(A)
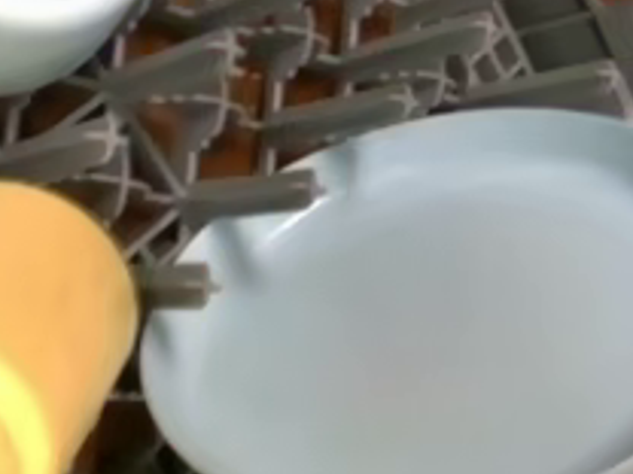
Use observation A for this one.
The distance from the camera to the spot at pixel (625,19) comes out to 46 centimeters.
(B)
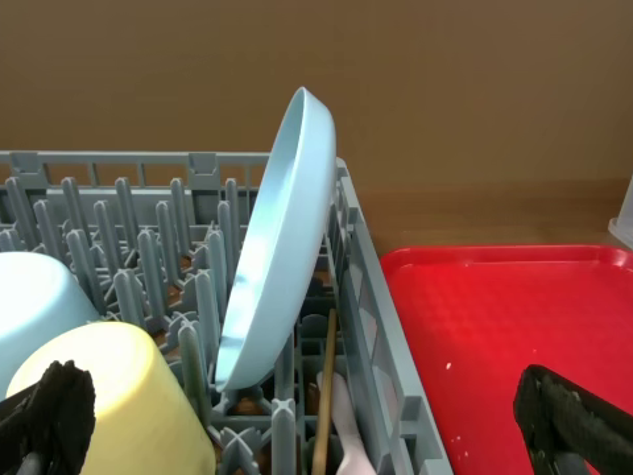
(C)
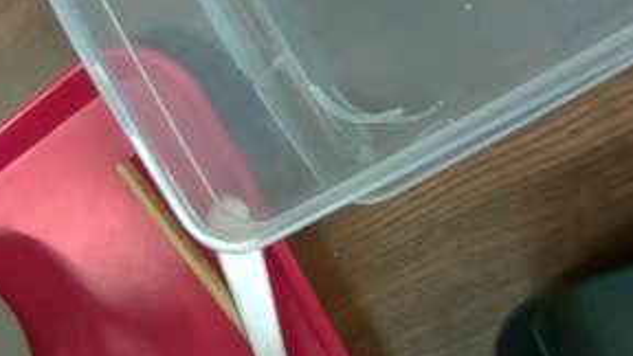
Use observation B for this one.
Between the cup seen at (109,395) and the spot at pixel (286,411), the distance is 7 centimeters.
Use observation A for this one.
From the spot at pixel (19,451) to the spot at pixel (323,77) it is 26 centimeters.
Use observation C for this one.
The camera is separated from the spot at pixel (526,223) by 27 centimeters.
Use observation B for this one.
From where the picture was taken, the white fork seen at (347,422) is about 25 centimeters away.
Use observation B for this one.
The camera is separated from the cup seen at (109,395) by 16 centimeters.
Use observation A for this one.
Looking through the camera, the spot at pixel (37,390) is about 21 centimeters away.
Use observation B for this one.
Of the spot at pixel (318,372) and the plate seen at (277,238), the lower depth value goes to the plate seen at (277,238).
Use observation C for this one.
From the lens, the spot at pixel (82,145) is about 33 centimeters away.
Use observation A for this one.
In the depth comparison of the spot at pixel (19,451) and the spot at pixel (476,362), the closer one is the spot at pixel (19,451).
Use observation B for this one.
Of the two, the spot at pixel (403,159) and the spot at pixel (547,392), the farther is the spot at pixel (403,159).
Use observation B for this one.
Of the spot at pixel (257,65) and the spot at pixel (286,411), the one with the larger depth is the spot at pixel (257,65).
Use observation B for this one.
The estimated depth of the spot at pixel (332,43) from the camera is 55 centimeters.
